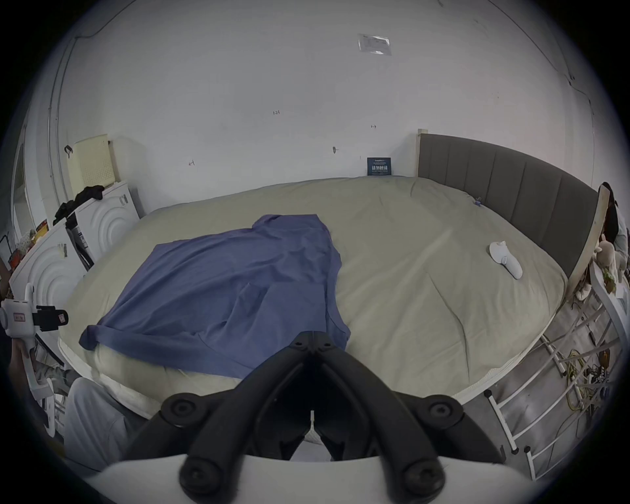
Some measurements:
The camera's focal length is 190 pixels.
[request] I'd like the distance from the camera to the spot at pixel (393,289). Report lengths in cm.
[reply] About 33.2 centimetres
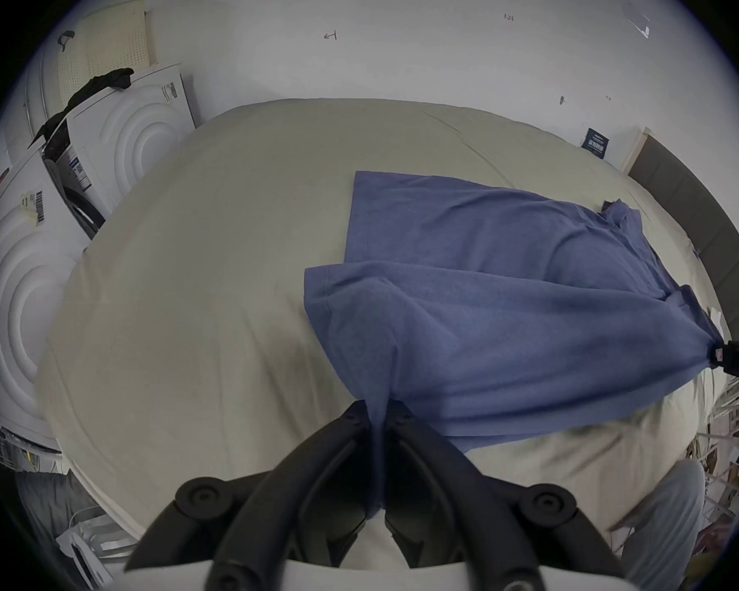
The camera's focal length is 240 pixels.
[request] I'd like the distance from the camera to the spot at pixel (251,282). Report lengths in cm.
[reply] About 20.6 centimetres
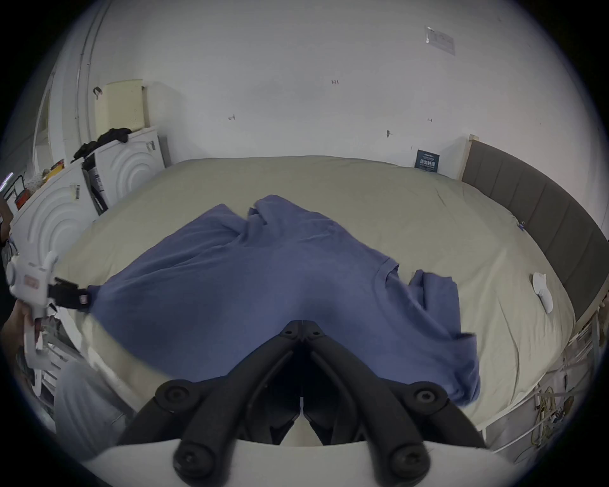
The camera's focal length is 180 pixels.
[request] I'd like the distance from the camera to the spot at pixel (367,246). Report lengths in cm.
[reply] About 34.0 centimetres
